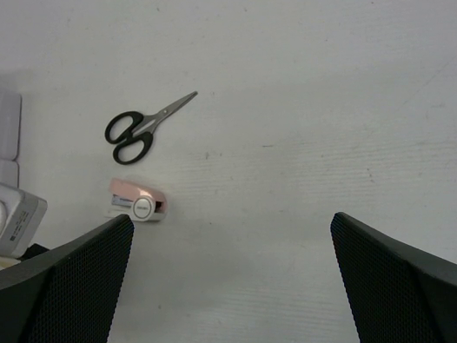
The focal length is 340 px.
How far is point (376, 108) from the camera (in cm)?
29.8
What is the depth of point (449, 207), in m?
0.271
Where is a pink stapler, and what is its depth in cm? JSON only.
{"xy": [142, 202], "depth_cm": 33.5}
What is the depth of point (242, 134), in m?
0.337
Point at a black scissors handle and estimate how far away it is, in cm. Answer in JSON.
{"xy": [126, 138], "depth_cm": 38.0}
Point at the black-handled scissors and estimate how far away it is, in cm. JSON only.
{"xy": [143, 125], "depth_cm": 37.5}
